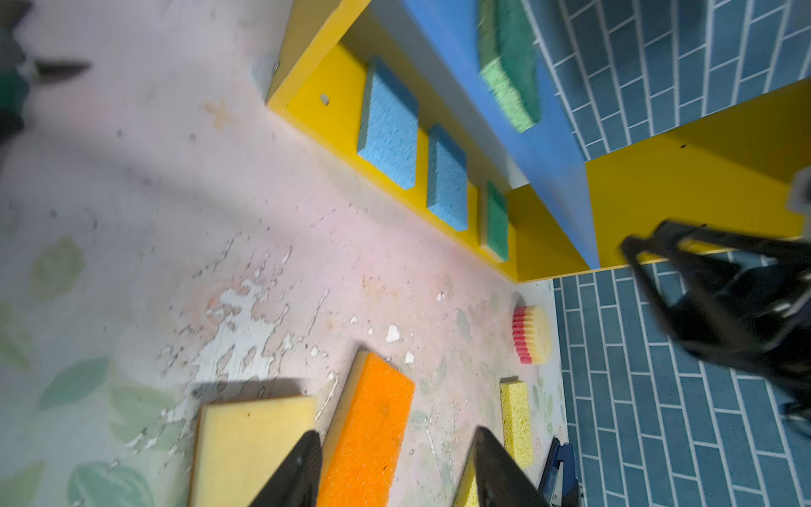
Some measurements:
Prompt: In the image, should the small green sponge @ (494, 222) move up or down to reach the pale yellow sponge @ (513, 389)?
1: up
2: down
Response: 2

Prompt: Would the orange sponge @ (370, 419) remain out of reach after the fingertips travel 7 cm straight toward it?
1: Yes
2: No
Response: 1

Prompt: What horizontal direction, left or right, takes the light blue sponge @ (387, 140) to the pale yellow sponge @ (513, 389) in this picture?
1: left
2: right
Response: 2

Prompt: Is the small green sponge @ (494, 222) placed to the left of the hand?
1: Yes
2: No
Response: 2

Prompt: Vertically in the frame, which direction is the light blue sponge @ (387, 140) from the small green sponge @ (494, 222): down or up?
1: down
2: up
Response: 2

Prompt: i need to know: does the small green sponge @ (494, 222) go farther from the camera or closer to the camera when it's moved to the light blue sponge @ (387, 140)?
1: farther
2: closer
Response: 2

